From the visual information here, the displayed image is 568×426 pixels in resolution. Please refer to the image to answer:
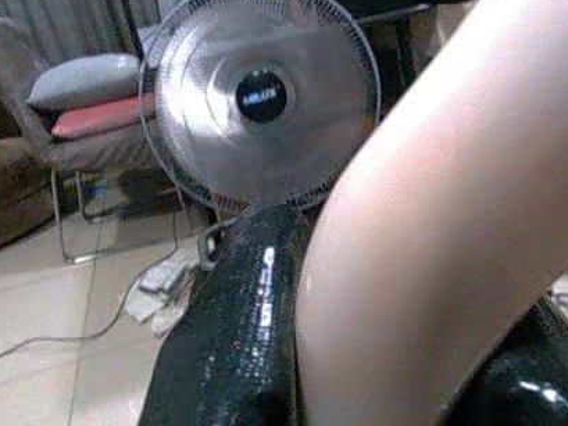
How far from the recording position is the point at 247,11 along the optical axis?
3.171 ft

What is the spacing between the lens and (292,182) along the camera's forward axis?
100.3cm

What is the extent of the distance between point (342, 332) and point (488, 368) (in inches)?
0.67

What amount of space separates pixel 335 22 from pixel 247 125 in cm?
24.1

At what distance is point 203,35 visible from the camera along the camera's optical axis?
3.181 feet

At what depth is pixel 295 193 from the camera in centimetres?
101.1

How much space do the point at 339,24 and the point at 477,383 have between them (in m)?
0.974

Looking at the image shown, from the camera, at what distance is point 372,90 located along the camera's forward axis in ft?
3.241

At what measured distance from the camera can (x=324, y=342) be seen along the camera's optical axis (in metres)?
0.061

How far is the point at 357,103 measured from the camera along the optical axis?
986 millimetres

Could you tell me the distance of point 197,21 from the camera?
969mm

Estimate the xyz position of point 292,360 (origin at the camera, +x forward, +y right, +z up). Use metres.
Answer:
(0.062, 0.001, -0.016)

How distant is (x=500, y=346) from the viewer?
0.063 metres

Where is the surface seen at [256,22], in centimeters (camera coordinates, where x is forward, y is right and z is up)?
(96.6, -4.9, 33.7)

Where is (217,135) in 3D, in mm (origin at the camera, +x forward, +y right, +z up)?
(975, -116, 137)
